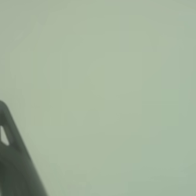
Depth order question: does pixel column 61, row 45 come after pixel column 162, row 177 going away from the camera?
nope
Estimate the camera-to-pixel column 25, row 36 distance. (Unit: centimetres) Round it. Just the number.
67
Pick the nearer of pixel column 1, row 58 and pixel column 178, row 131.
pixel column 1, row 58
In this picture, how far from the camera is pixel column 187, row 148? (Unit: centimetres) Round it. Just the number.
97
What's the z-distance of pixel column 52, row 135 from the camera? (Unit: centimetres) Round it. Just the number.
86
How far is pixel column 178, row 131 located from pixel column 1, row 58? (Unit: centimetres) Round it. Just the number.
55
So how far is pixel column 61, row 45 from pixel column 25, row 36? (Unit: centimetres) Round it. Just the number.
9
